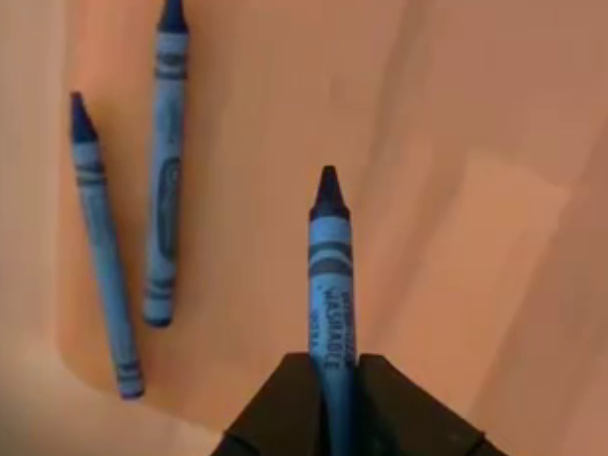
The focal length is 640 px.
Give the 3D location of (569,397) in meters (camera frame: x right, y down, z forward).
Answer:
(0.067, 0.043, 0.161)

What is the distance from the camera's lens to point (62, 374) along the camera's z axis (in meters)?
0.204

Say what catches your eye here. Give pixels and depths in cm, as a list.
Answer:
- blue crayon (326, 308): 10.4 cm
- orange bin (571, 170): 14.8 cm

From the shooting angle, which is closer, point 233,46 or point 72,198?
point 233,46

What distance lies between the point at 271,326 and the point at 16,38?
10.3 cm

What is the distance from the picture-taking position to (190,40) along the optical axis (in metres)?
0.166

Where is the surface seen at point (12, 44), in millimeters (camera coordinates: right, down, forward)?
(-76, -48, 168)

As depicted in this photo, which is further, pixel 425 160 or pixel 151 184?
pixel 151 184

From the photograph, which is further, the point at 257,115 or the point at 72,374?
the point at 72,374

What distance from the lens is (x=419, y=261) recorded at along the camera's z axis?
0.164 metres

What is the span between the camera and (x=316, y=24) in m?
0.156

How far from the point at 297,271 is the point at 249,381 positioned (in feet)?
0.130

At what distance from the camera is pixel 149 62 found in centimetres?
17.1

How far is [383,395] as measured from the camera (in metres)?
0.087

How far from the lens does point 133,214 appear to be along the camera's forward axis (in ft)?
0.605

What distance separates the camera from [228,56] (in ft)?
0.539

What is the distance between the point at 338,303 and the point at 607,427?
0.321 feet

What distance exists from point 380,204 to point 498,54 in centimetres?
4.4
